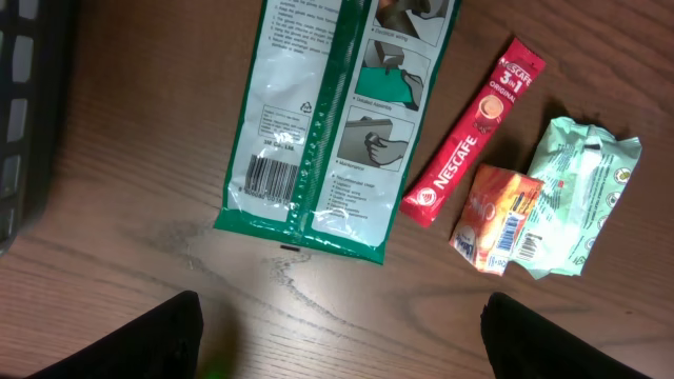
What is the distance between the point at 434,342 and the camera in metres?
0.316

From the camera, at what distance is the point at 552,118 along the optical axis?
274mm

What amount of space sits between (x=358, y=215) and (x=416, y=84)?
0.106 m

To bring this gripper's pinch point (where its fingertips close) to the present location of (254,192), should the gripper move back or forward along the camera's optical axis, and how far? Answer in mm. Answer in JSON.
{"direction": "forward", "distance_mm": 165}

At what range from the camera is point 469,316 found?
0.312 meters

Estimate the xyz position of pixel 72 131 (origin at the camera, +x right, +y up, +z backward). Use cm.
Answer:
(-20.2, 4.4, -25.5)

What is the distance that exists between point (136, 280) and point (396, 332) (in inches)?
9.08

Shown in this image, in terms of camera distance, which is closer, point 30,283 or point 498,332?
point 498,332

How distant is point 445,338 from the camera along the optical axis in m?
0.316

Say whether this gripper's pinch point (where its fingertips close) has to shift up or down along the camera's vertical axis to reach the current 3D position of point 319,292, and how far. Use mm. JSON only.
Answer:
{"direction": "down", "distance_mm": 55}

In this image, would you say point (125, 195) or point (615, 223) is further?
point (615, 223)

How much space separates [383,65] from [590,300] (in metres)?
0.288

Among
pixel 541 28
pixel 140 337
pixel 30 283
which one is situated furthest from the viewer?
pixel 30 283

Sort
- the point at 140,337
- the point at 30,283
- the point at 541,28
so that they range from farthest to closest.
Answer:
1. the point at 30,283
2. the point at 541,28
3. the point at 140,337

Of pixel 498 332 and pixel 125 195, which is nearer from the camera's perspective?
pixel 498 332

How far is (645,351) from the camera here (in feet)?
1.091

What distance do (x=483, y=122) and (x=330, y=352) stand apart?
0.783 feet

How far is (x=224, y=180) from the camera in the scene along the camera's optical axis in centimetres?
27.1

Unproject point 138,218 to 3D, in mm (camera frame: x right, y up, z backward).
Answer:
(-162, -23, -274)

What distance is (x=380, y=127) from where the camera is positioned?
250 mm

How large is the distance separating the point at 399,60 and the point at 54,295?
0.338 meters

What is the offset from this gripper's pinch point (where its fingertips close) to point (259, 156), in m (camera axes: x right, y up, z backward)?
(-0.059, 0.059, -0.160)

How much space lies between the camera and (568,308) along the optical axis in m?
0.316

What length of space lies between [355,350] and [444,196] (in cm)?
16.3

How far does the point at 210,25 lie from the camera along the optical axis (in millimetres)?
244

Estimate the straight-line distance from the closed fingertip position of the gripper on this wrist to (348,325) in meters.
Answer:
0.230

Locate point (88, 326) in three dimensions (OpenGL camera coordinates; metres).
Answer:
(-0.218, -0.119, -0.293)
